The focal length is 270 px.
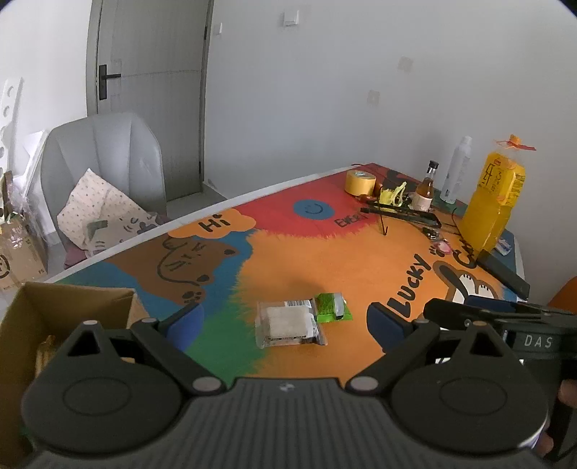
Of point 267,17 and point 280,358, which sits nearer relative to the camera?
point 280,358

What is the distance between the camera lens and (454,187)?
0.744 meters

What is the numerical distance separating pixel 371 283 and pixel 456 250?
0.285 m

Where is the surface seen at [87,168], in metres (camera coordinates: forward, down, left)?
(0.751, -0.266, 0.716)

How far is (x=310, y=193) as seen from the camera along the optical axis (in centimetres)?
67.7

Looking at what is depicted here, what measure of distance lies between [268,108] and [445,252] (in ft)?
4.046

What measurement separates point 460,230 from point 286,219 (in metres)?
0.466

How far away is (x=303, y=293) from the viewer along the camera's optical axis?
0.387 metres

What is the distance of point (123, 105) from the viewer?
1.366 meters

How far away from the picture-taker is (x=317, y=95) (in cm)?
112.5

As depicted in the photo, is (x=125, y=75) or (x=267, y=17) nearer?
(x=267, y=17)

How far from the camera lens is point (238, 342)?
30.6 centimetres

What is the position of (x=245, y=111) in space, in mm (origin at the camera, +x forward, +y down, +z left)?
(1510, -806, 249)

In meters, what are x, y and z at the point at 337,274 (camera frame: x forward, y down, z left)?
(0.431, 0.052, -0.085)

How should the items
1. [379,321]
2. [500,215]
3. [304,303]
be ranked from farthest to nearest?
[500,215] → [304,303] → [379,321]

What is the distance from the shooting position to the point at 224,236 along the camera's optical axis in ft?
1.583

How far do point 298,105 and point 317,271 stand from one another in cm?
108.0

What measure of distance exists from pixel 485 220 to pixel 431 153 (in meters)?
0.459

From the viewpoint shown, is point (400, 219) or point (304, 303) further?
point (400, 219)

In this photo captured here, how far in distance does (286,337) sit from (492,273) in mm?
498

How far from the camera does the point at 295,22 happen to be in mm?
1004

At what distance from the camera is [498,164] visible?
454mm

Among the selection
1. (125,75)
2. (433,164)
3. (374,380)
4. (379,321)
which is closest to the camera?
(374,380)
